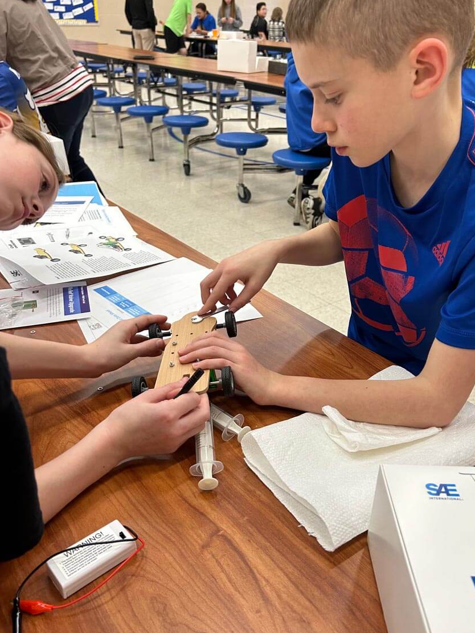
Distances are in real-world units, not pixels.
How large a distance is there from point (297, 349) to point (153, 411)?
0.36 m

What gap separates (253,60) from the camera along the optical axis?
13.8 ft

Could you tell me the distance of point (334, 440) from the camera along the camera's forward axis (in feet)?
2.27

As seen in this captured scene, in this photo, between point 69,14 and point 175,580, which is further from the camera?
point 69,14

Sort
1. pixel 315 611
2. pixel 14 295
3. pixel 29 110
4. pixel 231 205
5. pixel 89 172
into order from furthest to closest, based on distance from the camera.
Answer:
pixel 231 205, pixel 89 172, pixel 29 110, pixel 14 295, pixel 315 611

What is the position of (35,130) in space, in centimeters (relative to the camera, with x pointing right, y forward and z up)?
(-42, 110, 39)

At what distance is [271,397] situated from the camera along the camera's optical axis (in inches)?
30.2

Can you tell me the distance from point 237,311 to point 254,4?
1180 centimetres

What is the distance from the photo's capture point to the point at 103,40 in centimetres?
957

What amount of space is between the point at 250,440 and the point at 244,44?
409cm

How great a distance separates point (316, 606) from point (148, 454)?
11.0 inches

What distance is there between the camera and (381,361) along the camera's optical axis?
0.90 metres

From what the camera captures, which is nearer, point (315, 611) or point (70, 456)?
point (315, 611)

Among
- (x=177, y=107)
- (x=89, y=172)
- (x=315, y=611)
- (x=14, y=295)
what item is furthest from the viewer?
(x=177, y=107)

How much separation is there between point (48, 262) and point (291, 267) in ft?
5.93

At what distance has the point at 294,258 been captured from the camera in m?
1.12

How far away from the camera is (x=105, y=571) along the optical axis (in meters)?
0.55

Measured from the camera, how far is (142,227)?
1.46 m

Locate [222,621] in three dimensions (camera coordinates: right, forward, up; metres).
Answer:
(-0.01, 0.50, -0.29)

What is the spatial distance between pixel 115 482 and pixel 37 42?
2.35 meters

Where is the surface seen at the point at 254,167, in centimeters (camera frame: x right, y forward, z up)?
(15, 443, 125)

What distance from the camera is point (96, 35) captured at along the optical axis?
9378 millimetres

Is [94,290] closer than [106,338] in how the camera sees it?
No
